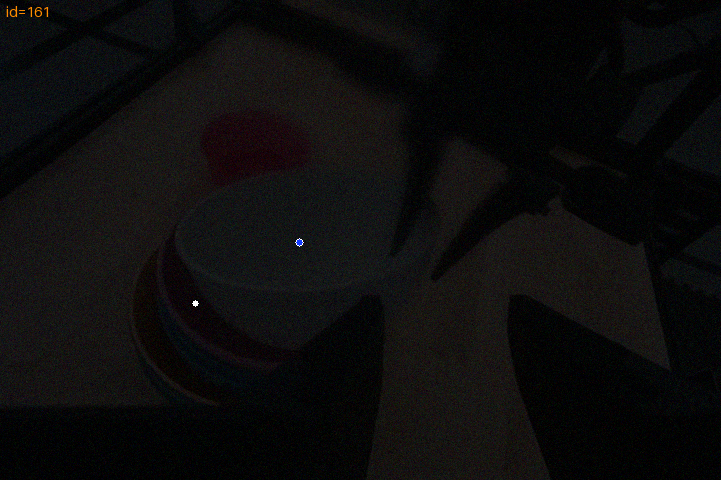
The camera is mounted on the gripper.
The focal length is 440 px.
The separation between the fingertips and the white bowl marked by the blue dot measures 22.7 cm.
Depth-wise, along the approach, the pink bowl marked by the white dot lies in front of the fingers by 13.0 cm.
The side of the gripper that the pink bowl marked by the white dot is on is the left.
